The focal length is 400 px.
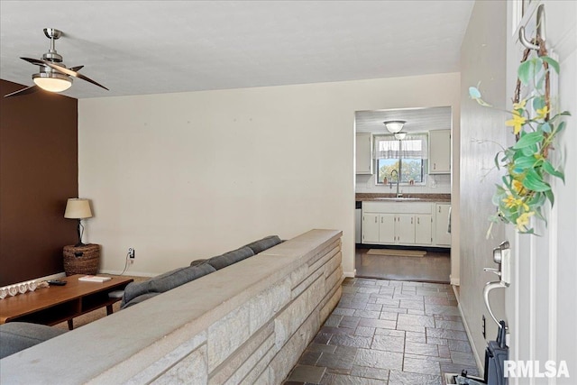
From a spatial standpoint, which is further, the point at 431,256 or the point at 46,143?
the point at 431,256

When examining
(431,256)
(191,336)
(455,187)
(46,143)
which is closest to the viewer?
(191,336)

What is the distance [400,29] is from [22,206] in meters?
5.09

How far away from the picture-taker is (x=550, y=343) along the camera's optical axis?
2.66 feet

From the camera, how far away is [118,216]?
609 centimetres

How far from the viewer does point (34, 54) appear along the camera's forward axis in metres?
4.08

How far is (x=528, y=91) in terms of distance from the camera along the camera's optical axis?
96 cm

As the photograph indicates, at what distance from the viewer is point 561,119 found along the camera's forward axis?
758 mm

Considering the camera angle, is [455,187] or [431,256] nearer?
[455,187]

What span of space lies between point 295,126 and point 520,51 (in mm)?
4363

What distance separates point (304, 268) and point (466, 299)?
1445 mm

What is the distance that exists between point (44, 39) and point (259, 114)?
8.54ft

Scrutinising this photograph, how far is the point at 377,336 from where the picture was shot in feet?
10.1

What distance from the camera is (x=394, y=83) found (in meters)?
4.96

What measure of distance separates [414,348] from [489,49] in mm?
2021

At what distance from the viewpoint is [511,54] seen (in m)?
1.14

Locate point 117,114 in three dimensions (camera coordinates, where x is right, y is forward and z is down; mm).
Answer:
(-2584, 6066, -1186)

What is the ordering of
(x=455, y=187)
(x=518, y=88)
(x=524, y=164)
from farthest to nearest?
1. (x=455, y=187)
2. (x=518, y=88)
3. (x=524, y=164)

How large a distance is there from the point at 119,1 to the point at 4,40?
1.57 metres

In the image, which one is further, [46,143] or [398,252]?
[398,252]

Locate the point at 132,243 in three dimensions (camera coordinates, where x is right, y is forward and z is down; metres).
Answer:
(-2.34, 6.02, 0.77)

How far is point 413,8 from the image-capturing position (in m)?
3.01

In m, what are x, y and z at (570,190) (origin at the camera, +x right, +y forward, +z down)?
(0.51, 0.72, 0.00)
